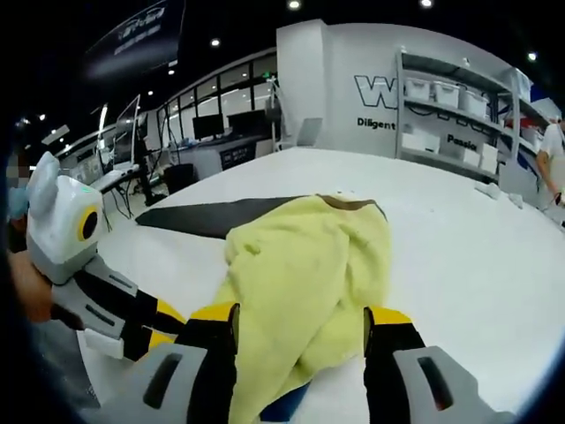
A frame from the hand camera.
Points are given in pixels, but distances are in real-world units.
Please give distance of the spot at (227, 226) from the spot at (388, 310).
about 29.8 cm

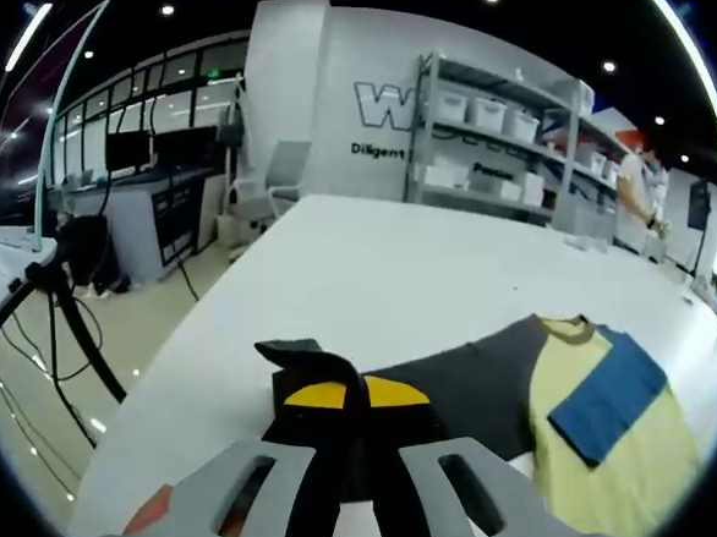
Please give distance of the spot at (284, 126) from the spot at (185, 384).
about 229.5 cm

